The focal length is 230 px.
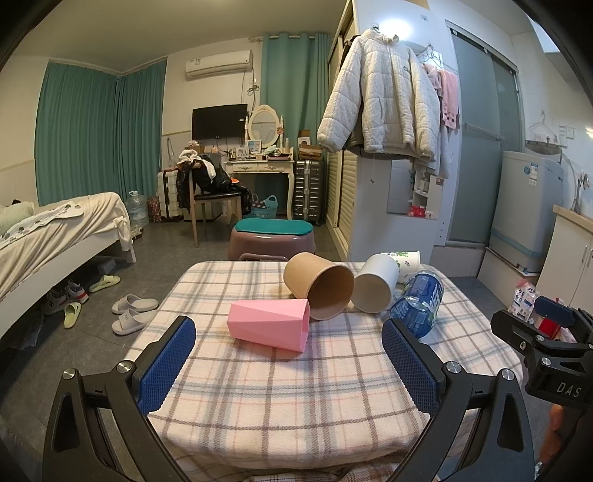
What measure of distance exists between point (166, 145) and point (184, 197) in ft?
4.871

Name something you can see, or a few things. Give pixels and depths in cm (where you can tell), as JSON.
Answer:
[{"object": "blue-labelled bottle", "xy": [419, 302], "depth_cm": 25.7}, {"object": "leaf-printed paper cup", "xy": [406, 261], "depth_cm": 39.3}, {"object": "brown paper cup", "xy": [320, 284]}, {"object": "pink faceted cup", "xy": [271, 323], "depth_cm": 25.2}, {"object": "teal cushion", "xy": [275, 227], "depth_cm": 88.5}, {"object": "white cup", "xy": [375, 284], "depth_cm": 32.3}]

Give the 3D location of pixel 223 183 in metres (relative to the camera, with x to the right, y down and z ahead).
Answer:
(-0.536, -0.581, 1.770)

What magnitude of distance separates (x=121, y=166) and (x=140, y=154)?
43.3 centimetres

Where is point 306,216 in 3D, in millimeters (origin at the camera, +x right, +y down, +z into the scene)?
(198, -403, 2437)

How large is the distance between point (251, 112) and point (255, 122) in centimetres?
16.4

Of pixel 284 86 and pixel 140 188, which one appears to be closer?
pixel 284 86

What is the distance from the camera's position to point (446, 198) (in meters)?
1.218

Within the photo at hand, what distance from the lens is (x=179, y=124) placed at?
2.430 m

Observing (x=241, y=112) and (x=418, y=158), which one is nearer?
(x=418, y=158)

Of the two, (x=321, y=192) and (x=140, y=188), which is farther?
(x=140, y=188)

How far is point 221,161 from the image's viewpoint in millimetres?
2440

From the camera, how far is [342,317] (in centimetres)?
33.6

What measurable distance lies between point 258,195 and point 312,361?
8.286 feet

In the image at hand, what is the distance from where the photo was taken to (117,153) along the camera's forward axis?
100.03 inches

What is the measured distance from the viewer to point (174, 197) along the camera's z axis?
243.8cm

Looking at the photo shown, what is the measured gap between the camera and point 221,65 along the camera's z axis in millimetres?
1986

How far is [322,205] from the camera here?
2479mm
